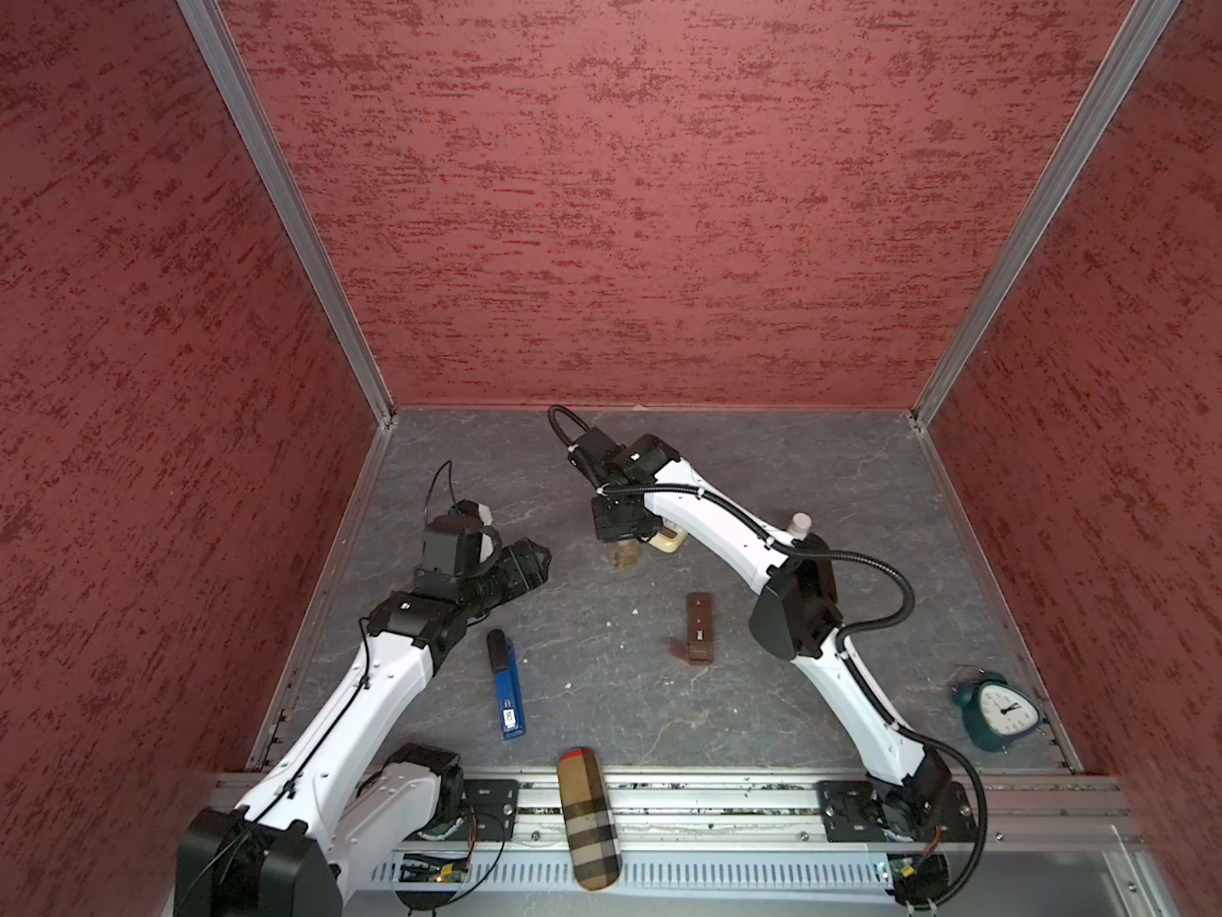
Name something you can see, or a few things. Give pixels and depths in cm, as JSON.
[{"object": "brown weekly pill organizer", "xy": [697, 647], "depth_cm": 89.2}, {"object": "plaid glasses case", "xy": [589, 815], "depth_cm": 72.7}]
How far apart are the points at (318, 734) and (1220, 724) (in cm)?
95.2
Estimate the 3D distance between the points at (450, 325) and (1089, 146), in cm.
107.6
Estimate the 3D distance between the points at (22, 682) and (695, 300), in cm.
100.4
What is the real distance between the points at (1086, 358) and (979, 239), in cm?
27.3
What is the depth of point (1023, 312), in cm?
96.6
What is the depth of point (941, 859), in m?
0.737
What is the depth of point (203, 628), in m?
0.753
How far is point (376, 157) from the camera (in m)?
0.862
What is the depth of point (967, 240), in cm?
96.1
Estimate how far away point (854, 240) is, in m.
0.958
